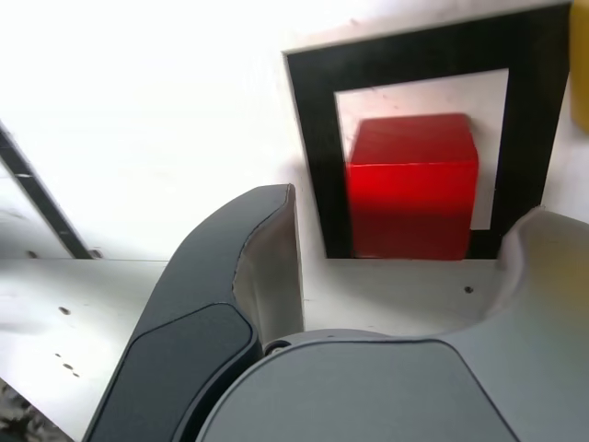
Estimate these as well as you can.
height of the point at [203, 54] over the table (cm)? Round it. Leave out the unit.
0
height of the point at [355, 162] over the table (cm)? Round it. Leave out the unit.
4
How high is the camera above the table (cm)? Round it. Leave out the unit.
15
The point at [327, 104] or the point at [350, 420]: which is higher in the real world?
point at [350, 420]
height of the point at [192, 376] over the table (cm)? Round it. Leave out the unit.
12
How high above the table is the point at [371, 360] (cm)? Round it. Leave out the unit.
11
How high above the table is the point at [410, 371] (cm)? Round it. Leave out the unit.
11
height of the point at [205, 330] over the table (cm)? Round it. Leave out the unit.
11
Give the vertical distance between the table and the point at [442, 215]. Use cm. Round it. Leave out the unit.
4
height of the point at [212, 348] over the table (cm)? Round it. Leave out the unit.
11
